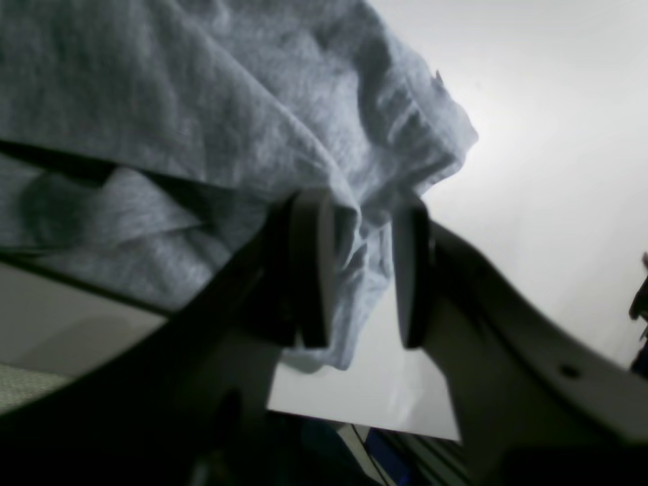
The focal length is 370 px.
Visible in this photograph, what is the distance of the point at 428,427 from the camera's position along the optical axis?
322 millimetres

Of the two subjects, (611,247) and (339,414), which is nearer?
(339,414)

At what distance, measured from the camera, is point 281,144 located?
0.569ft

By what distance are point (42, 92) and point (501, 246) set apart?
326 millimetres

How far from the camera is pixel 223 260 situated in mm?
201

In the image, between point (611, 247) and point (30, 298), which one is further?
point (611, 247)

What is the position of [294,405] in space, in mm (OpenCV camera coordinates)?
(-19, 108, 248)

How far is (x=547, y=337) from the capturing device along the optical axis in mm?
59

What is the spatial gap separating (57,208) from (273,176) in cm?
8.8

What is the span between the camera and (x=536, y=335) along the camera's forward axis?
5.9cm

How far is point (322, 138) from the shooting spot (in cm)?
19.9

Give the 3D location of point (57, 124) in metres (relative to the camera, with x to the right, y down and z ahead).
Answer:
(-0.103, -0.046, 0.156)

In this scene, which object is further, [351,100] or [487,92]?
[487,92]

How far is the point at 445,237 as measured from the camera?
0.090 metres

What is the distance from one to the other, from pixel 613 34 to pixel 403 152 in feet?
1.103

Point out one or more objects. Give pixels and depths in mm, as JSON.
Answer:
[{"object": "T-shirt", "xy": [131, 101], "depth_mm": 157}]

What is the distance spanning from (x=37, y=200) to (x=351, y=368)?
201 millimetres

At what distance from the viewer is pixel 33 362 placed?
17.3 centimetres
